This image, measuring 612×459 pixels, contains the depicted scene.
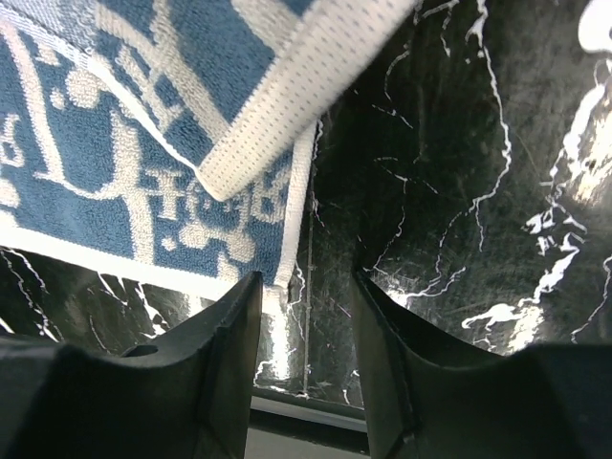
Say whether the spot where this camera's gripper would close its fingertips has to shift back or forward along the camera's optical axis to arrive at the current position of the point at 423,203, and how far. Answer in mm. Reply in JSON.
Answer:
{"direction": "back", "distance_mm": 21}

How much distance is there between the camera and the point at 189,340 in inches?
3.23

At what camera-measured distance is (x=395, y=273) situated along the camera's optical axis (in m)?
0.15

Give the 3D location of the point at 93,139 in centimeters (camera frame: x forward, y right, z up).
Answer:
(13.8, -8.0, 3.5)

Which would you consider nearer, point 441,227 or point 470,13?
point 470,13

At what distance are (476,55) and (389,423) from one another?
0.10 m

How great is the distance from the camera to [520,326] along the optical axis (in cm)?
14.5

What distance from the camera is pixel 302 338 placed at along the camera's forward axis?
6.95 inches

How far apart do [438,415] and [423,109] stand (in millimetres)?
87

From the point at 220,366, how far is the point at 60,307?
177 mm

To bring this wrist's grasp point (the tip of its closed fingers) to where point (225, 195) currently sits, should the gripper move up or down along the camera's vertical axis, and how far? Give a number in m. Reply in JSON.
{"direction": "up", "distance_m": 0.032}

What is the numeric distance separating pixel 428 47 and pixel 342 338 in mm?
122

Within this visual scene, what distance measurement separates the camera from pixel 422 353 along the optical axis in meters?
0.07

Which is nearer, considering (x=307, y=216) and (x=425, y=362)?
(x=425, y=362)

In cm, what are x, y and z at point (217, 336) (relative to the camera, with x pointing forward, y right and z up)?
(8.6, -2.1, -2.4)

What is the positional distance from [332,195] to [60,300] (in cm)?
16.9

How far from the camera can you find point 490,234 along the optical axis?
0.421 feet

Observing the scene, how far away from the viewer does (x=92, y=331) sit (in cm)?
21.3

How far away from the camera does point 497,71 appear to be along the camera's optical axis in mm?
103

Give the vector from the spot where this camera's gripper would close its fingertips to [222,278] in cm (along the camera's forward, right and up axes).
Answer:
(1.6, -3.7, -0.1)

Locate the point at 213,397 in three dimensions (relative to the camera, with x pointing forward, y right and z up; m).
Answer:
(0.074, -0.019, -0.033)

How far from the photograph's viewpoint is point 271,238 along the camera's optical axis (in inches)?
5.84

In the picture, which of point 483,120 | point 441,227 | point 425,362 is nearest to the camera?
point 425,362

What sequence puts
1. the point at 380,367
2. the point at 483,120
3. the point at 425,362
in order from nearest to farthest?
the point at 425,362 → the point at 380,367 → the point at 483,120

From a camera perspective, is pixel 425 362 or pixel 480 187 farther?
pixel 480 187

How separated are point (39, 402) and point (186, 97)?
90 mm

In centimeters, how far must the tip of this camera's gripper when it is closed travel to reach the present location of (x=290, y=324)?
3.4
